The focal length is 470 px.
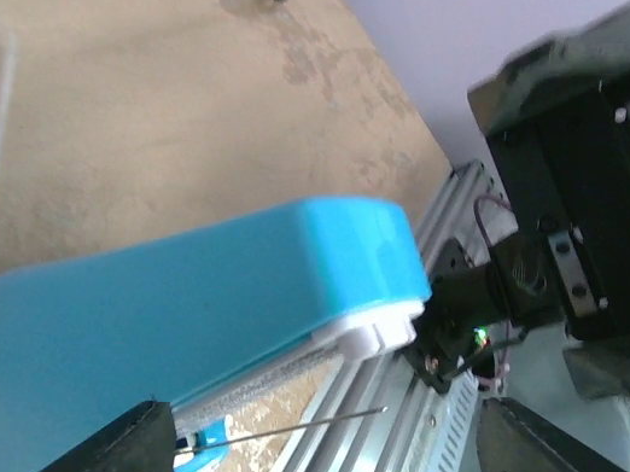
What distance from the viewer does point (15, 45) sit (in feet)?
0.91

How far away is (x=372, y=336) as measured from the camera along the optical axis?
95 millimetres

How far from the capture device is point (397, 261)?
0.343ft

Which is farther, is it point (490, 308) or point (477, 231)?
point (477, 231)

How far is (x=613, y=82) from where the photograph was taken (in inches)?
7.48

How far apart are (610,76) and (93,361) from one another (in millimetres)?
205

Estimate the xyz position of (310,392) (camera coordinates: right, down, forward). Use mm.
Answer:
(-3, 113, 333)

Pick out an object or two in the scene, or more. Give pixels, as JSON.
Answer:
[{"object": "thin wire", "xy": [293, 427]}]

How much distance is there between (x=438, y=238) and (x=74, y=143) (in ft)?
1.31

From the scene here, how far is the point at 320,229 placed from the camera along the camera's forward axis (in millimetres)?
93

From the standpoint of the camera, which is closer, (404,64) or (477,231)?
(477,231)

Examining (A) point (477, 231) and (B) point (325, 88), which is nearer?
(B) point (325, 88)

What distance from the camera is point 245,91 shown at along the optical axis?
409 mm

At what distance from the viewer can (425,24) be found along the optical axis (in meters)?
0.66

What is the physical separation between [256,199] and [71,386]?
0.801ft

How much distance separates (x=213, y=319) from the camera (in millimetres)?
104

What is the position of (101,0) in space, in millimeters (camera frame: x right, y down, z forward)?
(-149, -165, 336)

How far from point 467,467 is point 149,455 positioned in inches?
16.66
